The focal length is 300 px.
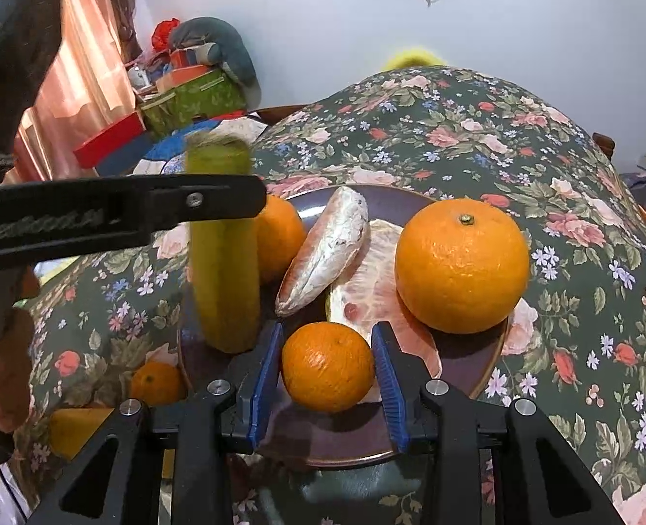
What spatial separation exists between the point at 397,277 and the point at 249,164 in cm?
8.7

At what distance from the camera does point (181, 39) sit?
1195mm

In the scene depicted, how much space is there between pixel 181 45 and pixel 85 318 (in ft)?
5.689

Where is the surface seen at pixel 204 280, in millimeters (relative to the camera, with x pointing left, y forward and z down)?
(57, 136, 9)

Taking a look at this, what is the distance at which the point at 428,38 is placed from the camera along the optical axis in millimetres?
972

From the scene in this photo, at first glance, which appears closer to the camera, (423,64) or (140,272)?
(140,272)

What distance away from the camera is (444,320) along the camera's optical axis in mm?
121

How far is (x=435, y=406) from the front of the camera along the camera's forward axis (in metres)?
0.069

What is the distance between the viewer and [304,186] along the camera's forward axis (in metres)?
0.280

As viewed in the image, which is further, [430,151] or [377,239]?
[430,151]

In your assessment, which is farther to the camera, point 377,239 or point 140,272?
point 140,272

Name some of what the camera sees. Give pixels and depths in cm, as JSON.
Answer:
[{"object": "whole table", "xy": [576, 276], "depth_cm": 14.7}, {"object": "peeled pomelo wedge", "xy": [326, 252], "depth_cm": 15.1}, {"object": "dark plate", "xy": [333, 456], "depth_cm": 10.6}, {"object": "large orange", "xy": [462, 263], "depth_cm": 11.0}, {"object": "small mandarin", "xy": [155, 382], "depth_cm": 13.2}]

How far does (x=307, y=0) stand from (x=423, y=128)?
4.117ft

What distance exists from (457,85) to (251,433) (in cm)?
55.7

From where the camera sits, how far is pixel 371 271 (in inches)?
6.38

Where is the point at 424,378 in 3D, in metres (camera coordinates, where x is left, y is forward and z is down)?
(-0.031, 0.082, 0.035)

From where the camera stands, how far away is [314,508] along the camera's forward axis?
0.324 feet

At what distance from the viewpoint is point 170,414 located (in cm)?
6.7
